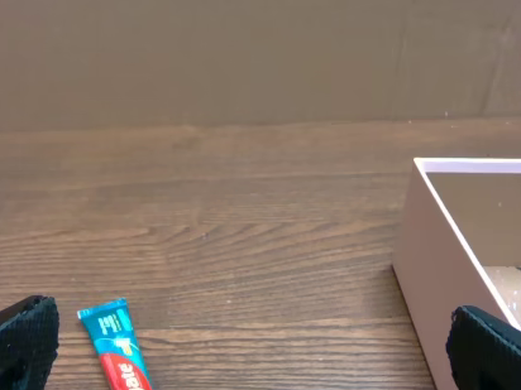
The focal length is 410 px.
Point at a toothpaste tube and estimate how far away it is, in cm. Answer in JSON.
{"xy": [105, 318], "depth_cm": 29.1}
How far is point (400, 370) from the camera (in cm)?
26.4
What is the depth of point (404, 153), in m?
0.52
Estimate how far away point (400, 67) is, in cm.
57.5
